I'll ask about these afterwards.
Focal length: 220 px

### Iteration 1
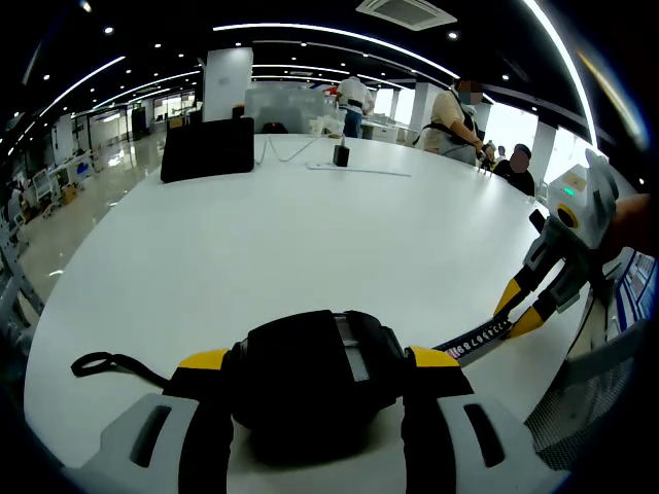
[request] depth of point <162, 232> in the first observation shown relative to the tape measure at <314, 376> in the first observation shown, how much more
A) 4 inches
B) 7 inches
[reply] B) 7 inches

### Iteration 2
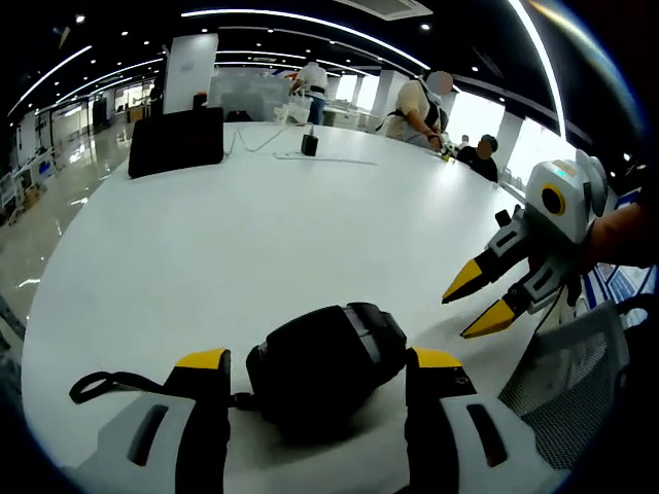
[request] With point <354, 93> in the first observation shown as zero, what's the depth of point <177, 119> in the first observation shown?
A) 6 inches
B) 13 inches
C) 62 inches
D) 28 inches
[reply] C) 62 inches
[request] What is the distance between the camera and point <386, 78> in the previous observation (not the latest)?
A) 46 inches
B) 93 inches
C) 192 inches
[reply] C) 192 inches
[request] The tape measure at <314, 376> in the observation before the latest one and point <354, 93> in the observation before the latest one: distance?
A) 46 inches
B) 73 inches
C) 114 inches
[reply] C) 114 inches
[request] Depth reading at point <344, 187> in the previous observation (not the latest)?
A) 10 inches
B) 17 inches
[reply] B) 17 inches
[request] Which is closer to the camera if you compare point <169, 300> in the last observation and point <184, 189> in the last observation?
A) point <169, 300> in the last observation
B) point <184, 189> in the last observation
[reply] A) point <169, 300> in the last observation
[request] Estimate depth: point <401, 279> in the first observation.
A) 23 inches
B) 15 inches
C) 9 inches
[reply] C) 9 inches
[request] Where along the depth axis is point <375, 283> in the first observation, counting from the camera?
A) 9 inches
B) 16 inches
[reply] A) 9 inches
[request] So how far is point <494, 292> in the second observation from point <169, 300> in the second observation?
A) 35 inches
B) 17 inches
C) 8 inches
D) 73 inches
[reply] B) 17 inches
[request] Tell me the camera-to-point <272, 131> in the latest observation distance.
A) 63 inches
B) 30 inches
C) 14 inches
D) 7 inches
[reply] B) 30 inches
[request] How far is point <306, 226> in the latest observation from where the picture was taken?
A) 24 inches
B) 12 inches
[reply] B) 12 inches
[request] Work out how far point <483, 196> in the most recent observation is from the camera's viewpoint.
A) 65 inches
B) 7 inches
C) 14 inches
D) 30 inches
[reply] D) 30 inches
